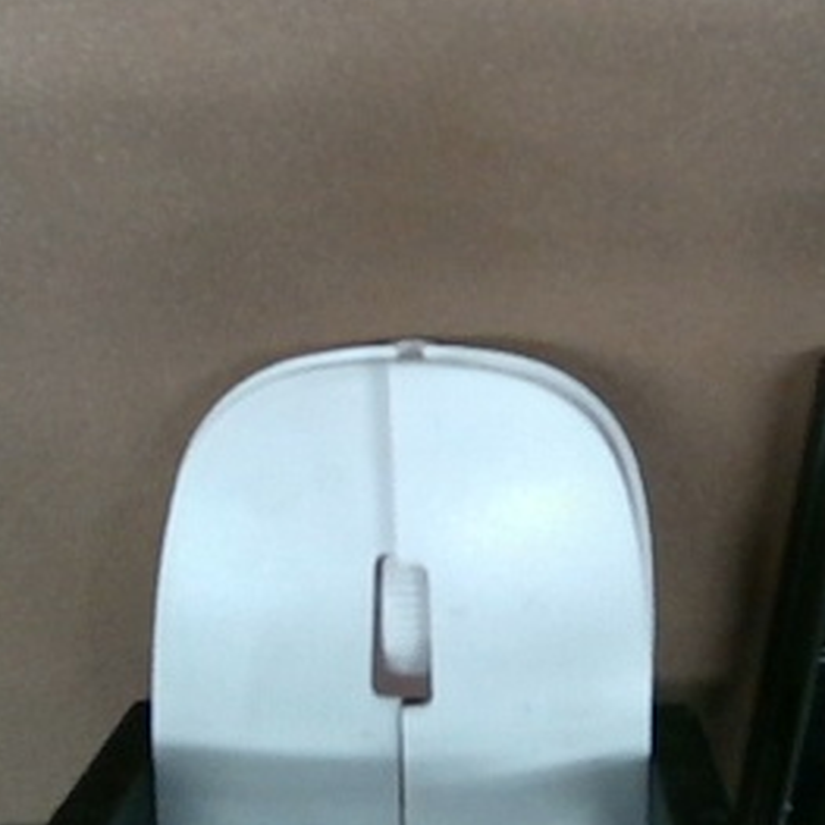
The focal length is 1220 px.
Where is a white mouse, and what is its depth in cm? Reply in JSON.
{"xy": [403, 694], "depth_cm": 14.1}
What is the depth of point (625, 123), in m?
0.139
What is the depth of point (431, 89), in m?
0.138
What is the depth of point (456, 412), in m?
0.138
